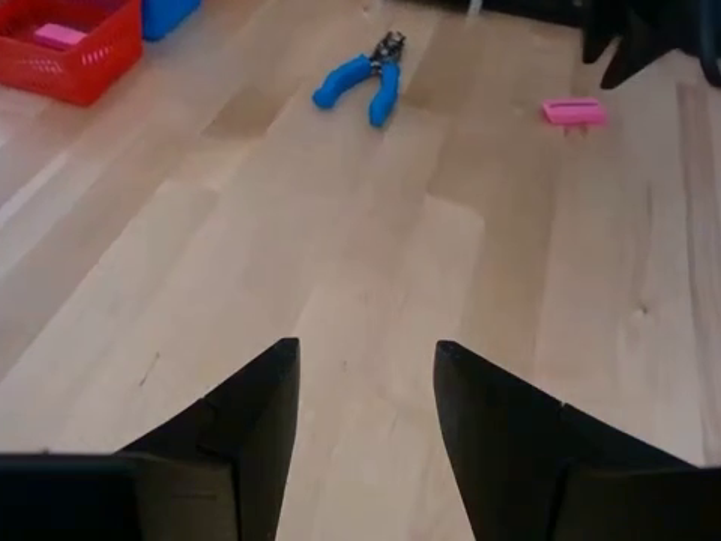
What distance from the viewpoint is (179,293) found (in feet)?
0.99

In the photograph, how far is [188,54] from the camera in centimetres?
45.9

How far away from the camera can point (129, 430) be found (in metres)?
0.25

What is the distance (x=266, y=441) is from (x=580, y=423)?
0.04m

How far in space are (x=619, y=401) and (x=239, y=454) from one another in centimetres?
28.8

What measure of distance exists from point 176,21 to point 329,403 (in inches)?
16.84

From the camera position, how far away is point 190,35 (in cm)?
47.9

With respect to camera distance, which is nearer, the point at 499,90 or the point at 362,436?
the point at 362,436

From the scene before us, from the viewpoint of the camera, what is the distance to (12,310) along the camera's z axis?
282 millimetres

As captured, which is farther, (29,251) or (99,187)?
(99,187)

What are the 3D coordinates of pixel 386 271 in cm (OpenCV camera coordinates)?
(1.7, 0.1, 32.8)

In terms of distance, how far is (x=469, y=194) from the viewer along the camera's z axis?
1.240 ft

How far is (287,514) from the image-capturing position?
9.23 inches

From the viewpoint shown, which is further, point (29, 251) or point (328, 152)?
point (328, 152)

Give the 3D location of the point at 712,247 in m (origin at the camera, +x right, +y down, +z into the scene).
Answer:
(0.252, -0.017, 0.369)

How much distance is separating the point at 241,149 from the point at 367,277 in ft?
0.51

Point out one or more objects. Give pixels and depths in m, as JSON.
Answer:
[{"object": "eraser", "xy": [573, 111], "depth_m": 0.437}]

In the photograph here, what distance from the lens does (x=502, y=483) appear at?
0.07m
